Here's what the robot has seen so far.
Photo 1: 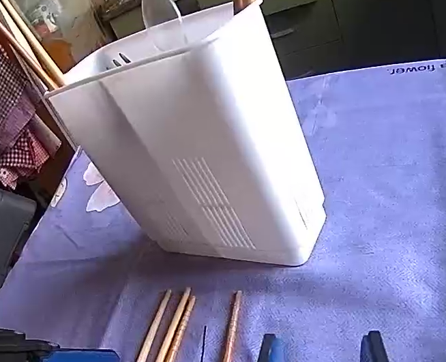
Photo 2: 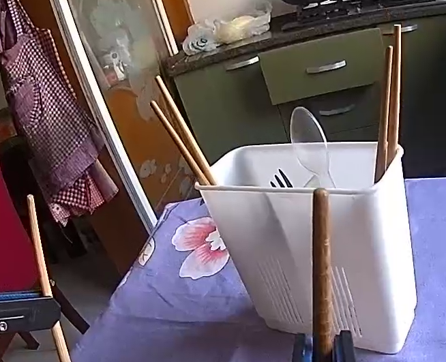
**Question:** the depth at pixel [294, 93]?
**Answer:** about 1612 mm

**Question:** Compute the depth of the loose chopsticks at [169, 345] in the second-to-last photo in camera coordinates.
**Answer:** about 256 mm

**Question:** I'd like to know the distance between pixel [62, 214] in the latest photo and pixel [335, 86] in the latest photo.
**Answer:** about 1134 mm

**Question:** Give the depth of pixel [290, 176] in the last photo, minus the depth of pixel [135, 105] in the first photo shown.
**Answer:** 104 mm

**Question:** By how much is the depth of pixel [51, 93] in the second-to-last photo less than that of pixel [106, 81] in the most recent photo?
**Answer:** 1130 mm

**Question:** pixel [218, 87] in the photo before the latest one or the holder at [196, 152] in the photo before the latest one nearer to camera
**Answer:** pixel [218, 87] in the photo before the latest one

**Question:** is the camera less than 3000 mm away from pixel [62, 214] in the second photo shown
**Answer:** yes

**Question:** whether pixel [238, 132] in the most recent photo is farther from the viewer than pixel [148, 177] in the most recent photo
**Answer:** yes

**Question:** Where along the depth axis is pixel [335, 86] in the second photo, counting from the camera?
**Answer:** about 1567 mm

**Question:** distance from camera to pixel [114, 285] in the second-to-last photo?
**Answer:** about 330 mm

